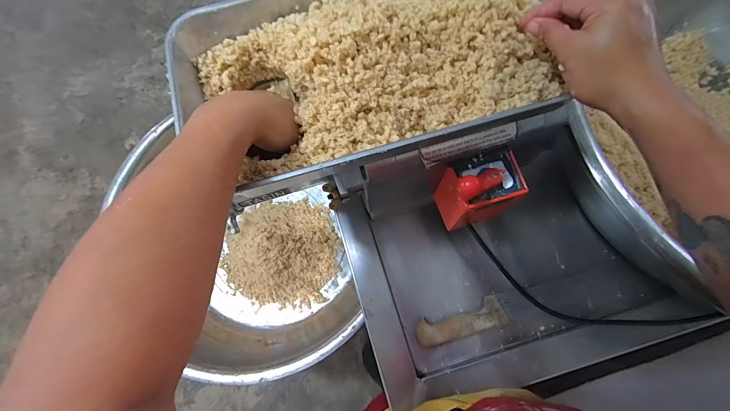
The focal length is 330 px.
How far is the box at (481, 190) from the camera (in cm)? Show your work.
Opposite edges: (435, 203), (522, 173)
True size ≈ 11.3 cm
Size in the image = √((522 − 435)² + (203 − 173)²) = 92 px
Distance from the camera = focal length × true size / size in the image = 330 × 11.3 / 92 = 40.5 cm
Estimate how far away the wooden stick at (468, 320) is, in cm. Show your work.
Opposite edges: (415, 336), (504, 308)
True size ≈ 13.4 cm
Size in the image = √((504 − 415)² + (336 − 308)²) = 93 px
Distance from the camera = focal length × true size / size in the image = 330 × 13.4 / 93 = 47.5 cm
